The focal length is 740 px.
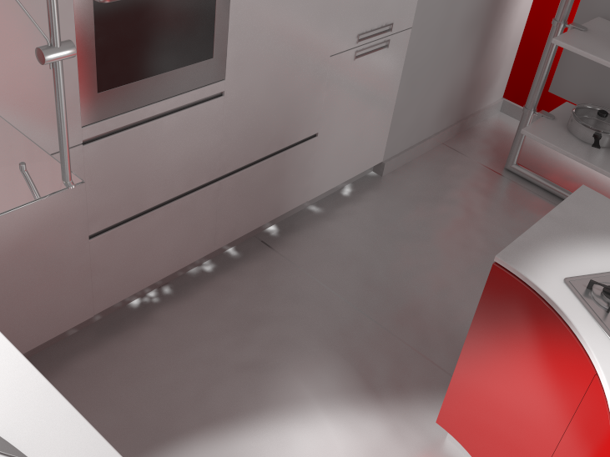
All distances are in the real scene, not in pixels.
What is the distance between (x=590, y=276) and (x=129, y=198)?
1.58m

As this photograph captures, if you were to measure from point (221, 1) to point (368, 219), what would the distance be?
152 centimetres

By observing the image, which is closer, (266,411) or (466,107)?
(266,411)

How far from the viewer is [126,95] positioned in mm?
2418

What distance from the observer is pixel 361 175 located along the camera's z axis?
4.00m

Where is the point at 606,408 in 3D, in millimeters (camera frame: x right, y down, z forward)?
(738, 441, 1787)

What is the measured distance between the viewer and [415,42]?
3.60 m

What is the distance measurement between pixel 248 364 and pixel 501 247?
1499 mm

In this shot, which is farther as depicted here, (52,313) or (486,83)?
(486,83)

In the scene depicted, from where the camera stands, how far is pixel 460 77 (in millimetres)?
4179

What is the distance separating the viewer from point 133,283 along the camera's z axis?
2933 mm

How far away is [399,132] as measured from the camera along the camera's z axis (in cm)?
396

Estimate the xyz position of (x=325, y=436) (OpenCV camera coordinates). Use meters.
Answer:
(0.08, 0.74, 2.66)

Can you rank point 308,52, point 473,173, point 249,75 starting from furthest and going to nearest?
point 473,173
point 308,52
point 249,75

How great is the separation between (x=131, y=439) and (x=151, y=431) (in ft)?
0.23

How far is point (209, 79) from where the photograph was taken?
267cm

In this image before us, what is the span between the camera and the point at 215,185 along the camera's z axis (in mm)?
3005

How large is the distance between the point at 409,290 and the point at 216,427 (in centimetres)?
112

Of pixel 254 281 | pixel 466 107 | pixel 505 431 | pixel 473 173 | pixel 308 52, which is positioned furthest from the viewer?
pixel 466 107

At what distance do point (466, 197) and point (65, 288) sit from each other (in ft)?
7.21

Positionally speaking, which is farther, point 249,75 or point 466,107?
point 466,107

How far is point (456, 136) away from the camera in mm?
4494

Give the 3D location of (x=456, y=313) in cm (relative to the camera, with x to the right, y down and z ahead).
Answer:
(67, 38, 324)
